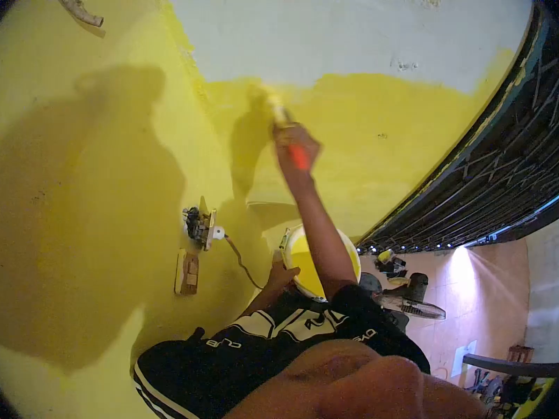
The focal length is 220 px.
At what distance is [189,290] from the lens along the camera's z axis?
34.7 centimetres

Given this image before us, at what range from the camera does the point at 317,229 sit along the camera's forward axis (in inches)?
15.59

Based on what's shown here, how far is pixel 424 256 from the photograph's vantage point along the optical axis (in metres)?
1.735

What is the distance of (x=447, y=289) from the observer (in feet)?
5.221

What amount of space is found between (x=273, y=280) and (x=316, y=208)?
274mm

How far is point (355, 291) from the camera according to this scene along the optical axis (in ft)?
1.284

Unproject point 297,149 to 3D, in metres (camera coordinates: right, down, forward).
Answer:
(0.029, -0.097, 0.340)

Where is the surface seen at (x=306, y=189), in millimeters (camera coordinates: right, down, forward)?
(48, -35, 378)

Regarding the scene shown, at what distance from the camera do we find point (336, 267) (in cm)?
39.5

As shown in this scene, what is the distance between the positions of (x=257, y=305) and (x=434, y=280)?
206.1cm

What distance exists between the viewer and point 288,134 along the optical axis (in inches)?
13.02

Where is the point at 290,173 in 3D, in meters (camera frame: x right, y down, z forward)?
(0.020, -0.063, 0.369)

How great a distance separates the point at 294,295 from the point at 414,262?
1.731 metres

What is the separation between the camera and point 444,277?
165.1 cm

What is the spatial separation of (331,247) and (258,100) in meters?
0.311

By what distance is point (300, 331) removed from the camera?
342 mm
